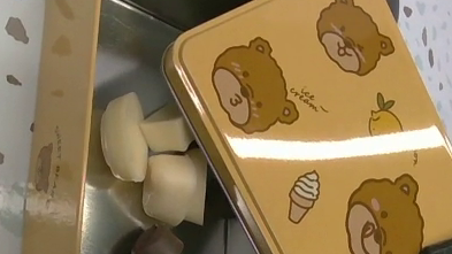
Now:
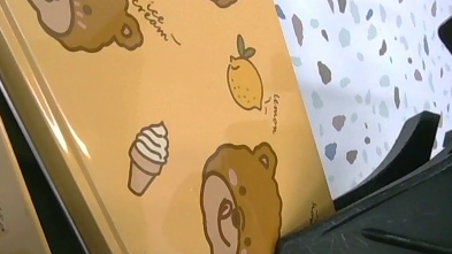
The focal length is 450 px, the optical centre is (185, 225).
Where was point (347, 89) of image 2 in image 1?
hidden
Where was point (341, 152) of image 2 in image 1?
hidden
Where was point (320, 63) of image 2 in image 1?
hidden
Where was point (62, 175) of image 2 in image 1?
moved
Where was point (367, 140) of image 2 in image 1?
hidden
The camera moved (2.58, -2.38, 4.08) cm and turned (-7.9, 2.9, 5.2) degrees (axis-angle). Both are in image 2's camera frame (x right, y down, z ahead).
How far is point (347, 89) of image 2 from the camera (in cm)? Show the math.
Match in image 1: hidden, so can't triangulate
Depth by eye ≈ 35.1 cm
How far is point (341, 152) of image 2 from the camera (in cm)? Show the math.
Match in image 1: hidden, so can't triangulate
Depth by eye ≈ 34.1 cm
